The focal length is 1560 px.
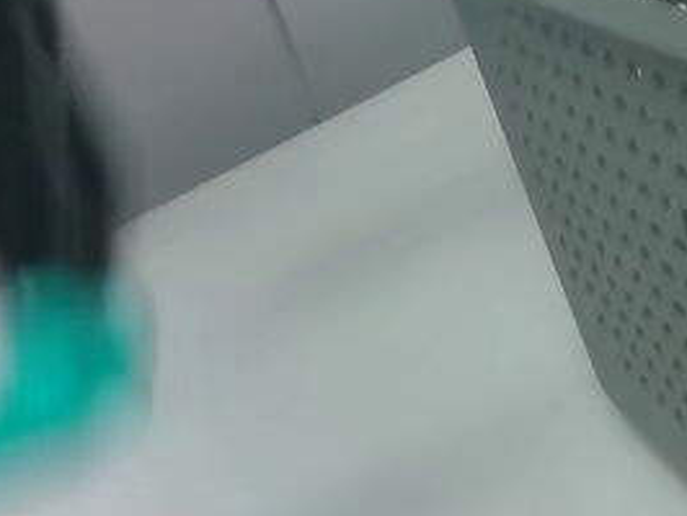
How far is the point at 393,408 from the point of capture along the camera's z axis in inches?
19.54

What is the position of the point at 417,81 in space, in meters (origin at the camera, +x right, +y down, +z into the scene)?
(0.034, -0.081, 0.719)

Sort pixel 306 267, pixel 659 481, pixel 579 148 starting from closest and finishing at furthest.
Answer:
pixel 579 148
pixel 659 481
pixel 306 267

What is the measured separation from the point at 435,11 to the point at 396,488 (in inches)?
17.71

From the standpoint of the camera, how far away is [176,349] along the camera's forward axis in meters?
0.58

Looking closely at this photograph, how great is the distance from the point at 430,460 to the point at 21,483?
158 millimetres

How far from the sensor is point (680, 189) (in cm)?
30.4

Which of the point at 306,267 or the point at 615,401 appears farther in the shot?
the point at 306,267

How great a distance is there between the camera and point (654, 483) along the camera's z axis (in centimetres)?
41.7

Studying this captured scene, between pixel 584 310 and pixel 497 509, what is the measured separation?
62 millimetres

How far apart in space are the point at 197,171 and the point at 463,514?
444 millimetres

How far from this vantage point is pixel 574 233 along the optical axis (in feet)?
1.28

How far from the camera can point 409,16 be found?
857mm

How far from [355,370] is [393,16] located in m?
0.37

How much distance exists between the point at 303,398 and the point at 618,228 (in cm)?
19.3

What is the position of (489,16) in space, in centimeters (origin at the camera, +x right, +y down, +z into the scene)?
(3.4, -5.6, 36.7)

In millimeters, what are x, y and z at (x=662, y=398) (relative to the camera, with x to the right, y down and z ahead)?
(80, 35, 388)

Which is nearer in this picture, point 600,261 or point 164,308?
point 600,261

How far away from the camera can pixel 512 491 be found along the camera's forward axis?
43.7 centimetres

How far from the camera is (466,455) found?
1.508 ft

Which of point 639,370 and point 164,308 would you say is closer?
point 639,370

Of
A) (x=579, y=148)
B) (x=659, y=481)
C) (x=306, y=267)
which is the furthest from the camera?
(x=306, y=267)

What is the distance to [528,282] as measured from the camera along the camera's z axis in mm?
532
